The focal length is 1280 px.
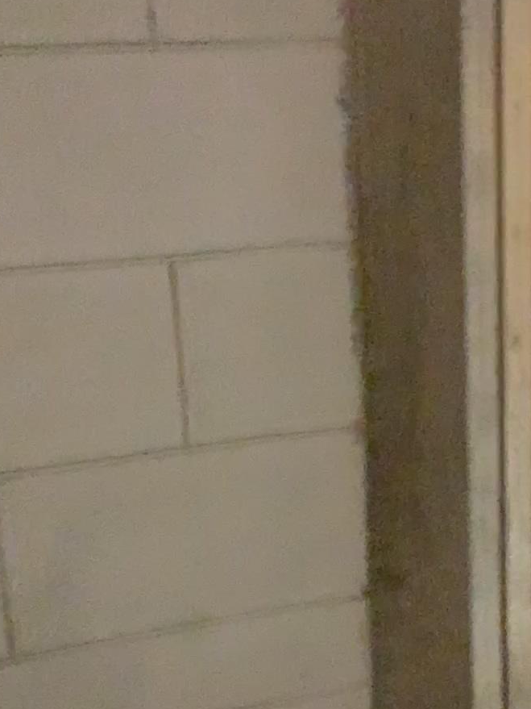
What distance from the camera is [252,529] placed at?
2769 mm

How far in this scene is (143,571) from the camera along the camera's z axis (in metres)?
2.70

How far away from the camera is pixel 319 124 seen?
2.69 meters

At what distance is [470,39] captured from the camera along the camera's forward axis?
2.63 meters

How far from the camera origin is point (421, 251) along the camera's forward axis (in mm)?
2680

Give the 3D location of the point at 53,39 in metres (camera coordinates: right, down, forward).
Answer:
(-0.40, -0.59, 2.48)

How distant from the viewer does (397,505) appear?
9.20ft

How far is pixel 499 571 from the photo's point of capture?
289 centimetres

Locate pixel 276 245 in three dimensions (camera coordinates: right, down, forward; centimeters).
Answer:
(2, -22, 269)

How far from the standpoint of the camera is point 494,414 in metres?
2.82

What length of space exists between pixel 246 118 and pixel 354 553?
97 centimetres

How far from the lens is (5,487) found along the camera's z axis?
2581 mm

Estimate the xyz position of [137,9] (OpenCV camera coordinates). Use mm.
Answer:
(-242, -654, 2524)
